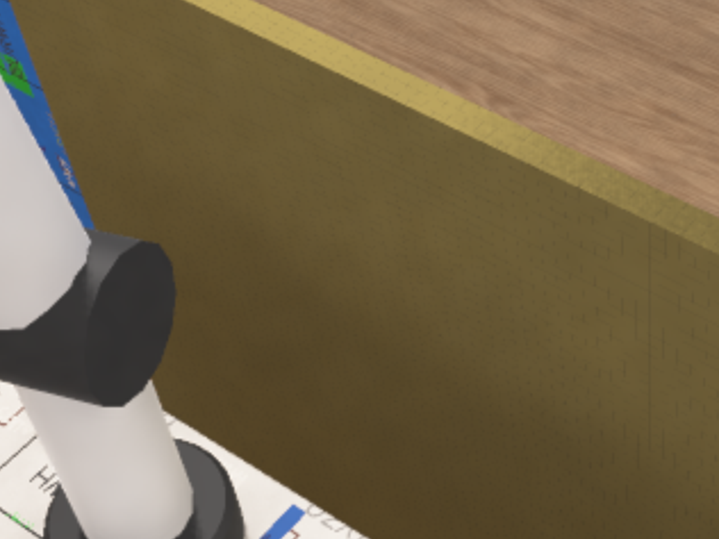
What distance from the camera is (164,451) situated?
814 mm

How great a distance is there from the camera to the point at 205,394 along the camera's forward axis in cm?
125.6

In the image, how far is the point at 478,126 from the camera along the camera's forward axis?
0.792 metres

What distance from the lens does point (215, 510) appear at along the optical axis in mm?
857

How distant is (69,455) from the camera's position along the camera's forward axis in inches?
30.78

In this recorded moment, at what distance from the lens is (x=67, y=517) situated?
86.8 cm

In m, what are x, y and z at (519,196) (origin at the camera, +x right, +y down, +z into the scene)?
(0.080, -0.036, 0.793)

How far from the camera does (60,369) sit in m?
0.707

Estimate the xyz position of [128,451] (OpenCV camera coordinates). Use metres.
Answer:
(-0.110, 0.088, 0.787)

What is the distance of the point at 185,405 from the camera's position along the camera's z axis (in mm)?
1303

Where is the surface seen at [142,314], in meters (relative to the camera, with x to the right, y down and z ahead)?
(-0.096, 0.021, 0.736)

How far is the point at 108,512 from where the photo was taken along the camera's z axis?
32.11 inches
